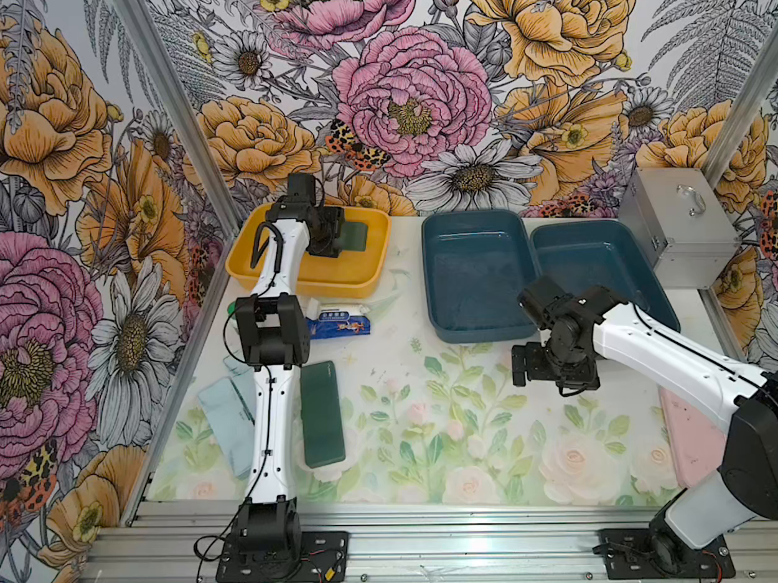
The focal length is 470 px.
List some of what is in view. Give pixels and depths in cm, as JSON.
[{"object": "silver metal case", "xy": [673, 214], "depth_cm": 104.7}, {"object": "small teal plastic tray", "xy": [457, 243], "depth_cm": 117.6}]
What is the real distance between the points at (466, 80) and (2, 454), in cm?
95.4
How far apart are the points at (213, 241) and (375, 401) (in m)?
0.608
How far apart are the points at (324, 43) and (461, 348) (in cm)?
67.2
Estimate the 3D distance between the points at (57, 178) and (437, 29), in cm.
67.9
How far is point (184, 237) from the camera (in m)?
1.051
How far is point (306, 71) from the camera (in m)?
0.961
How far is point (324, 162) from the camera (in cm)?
113.5
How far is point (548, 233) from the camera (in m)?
1.131
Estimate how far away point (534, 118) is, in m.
1.050
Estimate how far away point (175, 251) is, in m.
1.020
